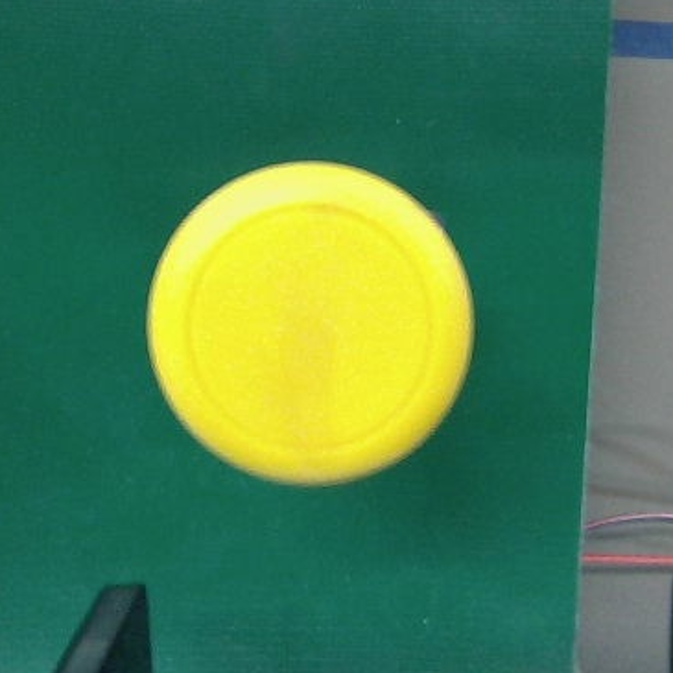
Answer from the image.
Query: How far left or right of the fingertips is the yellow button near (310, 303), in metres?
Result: Left: 0.017 m
